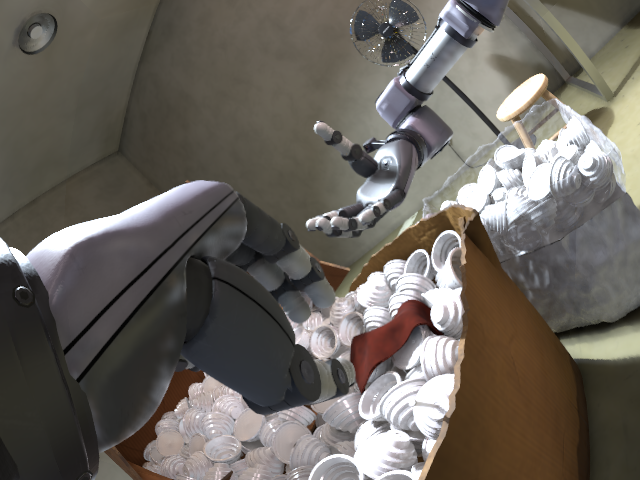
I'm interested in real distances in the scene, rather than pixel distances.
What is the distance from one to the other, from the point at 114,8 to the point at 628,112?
3384mm

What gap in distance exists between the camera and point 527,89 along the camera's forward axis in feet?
3.424

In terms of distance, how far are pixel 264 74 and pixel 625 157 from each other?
7.822ft

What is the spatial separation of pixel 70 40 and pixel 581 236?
313.8 cm

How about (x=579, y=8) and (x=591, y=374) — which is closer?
(x=591, y=374)

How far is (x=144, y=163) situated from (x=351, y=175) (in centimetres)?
252.2

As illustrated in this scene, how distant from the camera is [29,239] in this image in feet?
7.598

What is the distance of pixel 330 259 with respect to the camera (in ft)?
10.226

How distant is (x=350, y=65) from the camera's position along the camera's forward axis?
204.4 centimetres

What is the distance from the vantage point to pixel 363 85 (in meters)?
2.096

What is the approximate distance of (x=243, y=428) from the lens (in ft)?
1.757

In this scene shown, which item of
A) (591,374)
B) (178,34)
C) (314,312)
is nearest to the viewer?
(591,374)

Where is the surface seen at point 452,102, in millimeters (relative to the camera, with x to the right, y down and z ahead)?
(886, -920, 1924)

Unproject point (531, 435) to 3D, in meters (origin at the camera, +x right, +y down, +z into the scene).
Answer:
(0.261, 0.241, 0.292)

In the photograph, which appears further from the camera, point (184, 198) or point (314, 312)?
point (314, 312)

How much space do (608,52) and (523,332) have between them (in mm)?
2031

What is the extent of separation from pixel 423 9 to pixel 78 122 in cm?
318.8

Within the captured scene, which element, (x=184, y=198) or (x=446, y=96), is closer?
(x=184, y=198)

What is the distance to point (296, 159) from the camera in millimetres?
2645

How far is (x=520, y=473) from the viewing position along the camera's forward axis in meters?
0.250

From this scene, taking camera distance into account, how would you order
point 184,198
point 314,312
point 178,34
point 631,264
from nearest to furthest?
1. point 184,198
2. point 631,264
3. point 314,312
4. point 178,34

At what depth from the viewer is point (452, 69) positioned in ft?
5.904

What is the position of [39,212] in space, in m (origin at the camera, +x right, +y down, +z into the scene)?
(-2.919, -0.286, 2.500)
